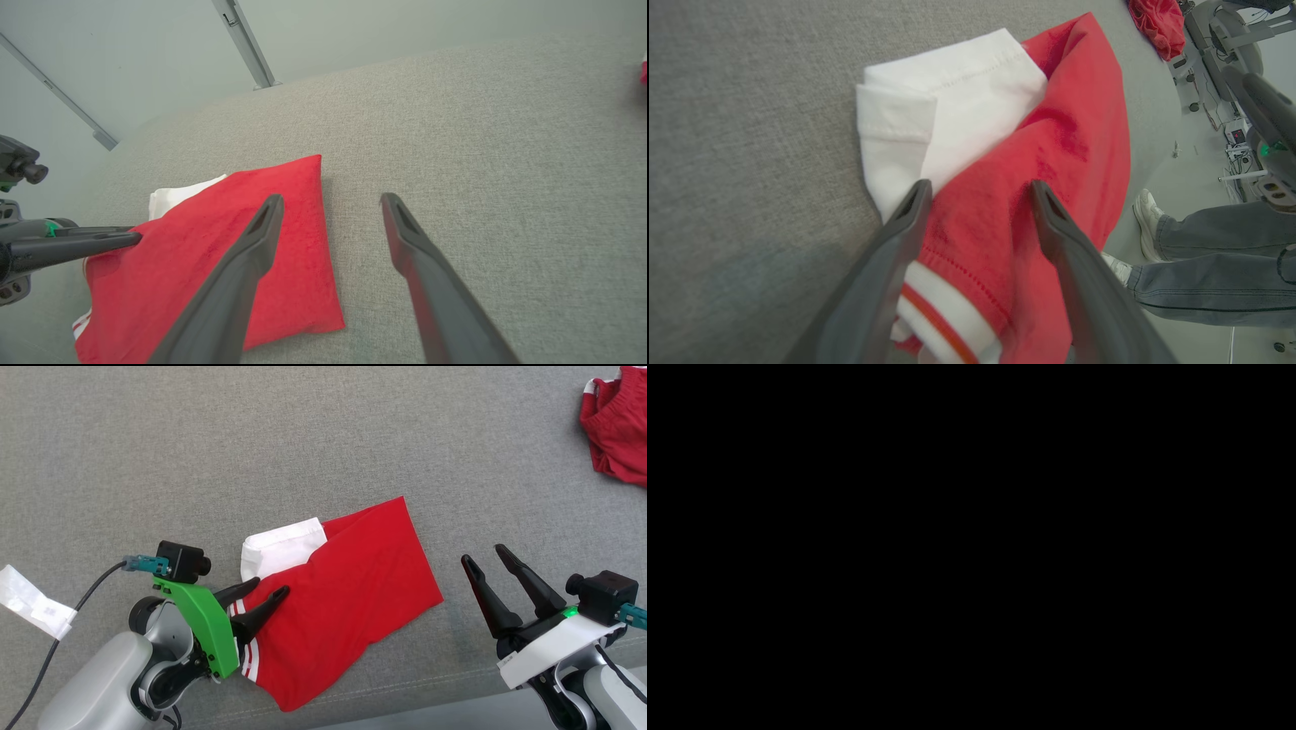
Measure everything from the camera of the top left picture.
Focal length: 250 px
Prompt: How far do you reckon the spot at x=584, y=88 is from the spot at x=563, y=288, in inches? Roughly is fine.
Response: 7 in

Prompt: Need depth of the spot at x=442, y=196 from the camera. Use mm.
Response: 189 mm

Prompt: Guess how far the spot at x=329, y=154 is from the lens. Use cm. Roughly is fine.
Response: 26 cm

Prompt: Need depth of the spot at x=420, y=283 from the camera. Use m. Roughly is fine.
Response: 0.07 m

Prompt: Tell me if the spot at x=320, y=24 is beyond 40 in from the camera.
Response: No

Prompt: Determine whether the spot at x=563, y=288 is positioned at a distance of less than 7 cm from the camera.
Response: No

